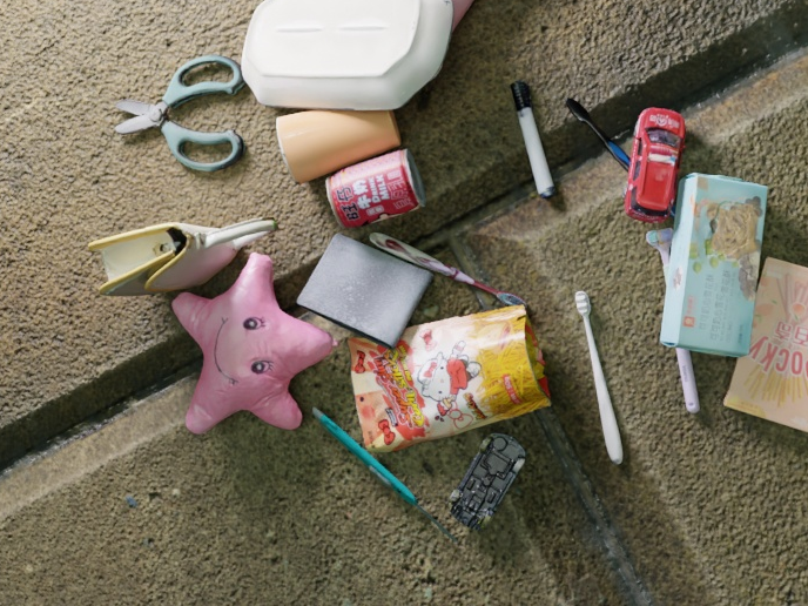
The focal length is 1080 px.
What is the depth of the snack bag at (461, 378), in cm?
113.3
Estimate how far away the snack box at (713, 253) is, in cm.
107.3
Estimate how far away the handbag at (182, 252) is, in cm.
115.0
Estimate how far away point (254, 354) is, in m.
1.13
